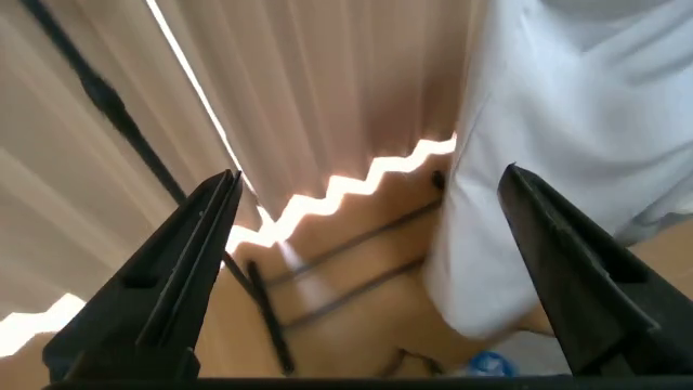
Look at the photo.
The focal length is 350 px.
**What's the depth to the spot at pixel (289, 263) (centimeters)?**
From the lens, the spot at pixel (289, 263) is about 119.6 centimeters away.

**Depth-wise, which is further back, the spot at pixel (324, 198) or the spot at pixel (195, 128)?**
Between the spot at pixel (324, 198) and the spot at pixel (195, 128), the one lying at greater depth is the spot at pixel (324, 198).

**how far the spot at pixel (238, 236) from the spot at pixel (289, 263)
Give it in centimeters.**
The spot at pixel (238, 236) and the spot at pixel (289, 263) sit about 19.9 centimeters from each other.

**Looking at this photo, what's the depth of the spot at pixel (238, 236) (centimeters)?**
The depth at the spot at pixel (238, 236) is 121.0 centimeters.

